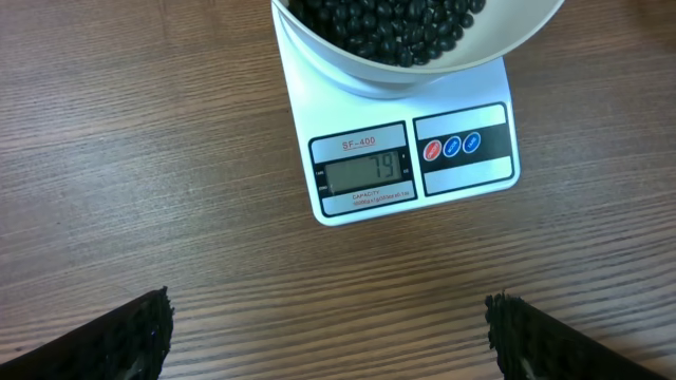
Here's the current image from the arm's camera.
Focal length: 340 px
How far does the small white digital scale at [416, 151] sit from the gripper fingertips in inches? Looks like 6.5 inches.
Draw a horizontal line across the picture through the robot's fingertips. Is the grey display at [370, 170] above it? Yes.
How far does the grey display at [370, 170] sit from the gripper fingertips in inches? Looks like 5.9 inches.
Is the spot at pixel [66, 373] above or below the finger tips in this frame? In the frame, the spot at pixel [66, 373] is below the finger tips.
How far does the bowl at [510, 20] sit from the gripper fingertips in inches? Looks like 7.2 inches.
